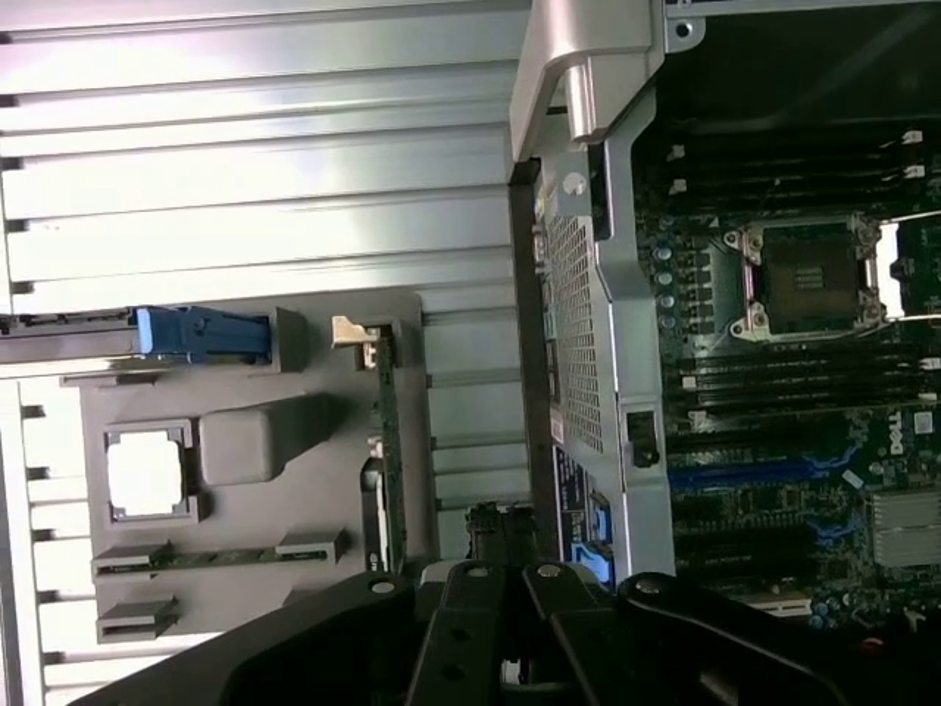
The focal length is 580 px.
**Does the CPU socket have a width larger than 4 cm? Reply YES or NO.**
YES.

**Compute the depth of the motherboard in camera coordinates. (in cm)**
~35 cm.

